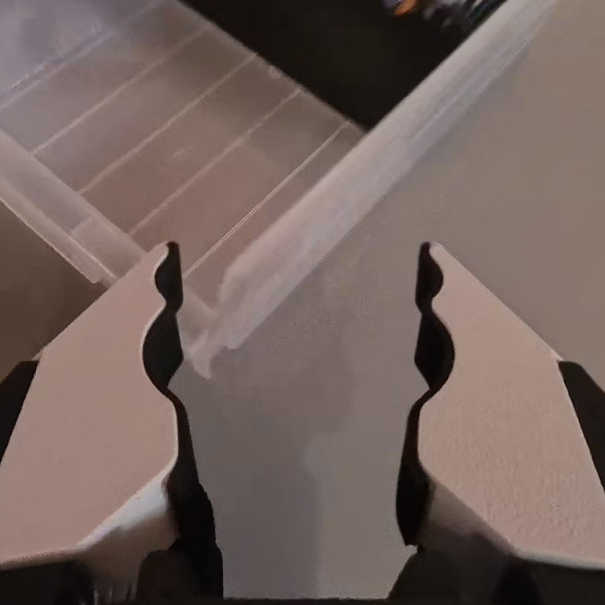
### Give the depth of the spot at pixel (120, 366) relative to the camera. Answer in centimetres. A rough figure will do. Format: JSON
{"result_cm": 9}

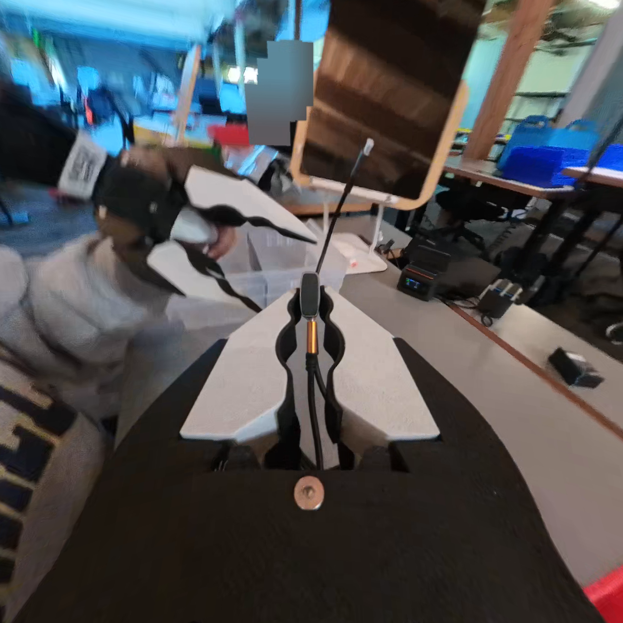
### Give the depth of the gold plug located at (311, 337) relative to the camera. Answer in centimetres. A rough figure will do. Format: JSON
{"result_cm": 13}

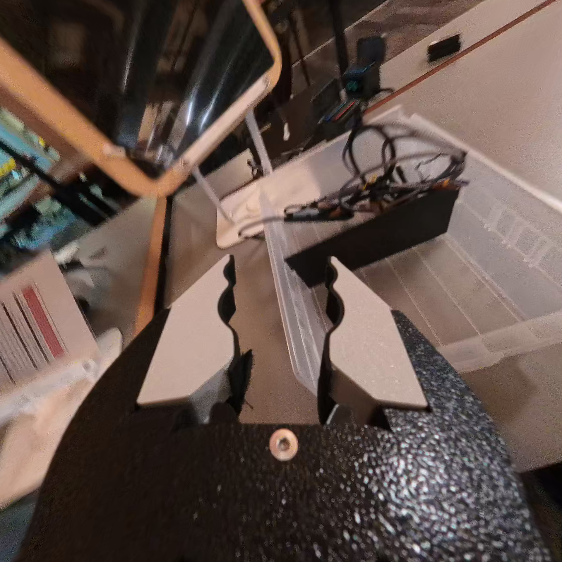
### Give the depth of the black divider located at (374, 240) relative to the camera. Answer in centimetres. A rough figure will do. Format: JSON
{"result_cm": 27}

